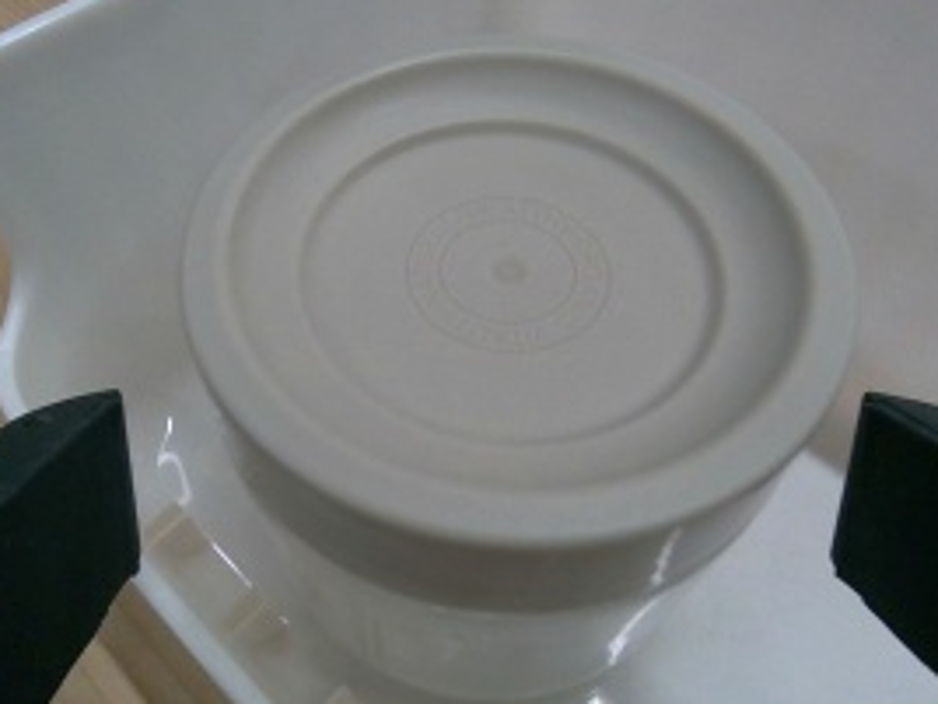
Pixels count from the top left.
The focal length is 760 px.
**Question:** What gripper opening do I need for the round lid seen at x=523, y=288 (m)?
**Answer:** 0.075 m.

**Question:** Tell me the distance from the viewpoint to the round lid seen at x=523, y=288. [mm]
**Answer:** 94 mm.

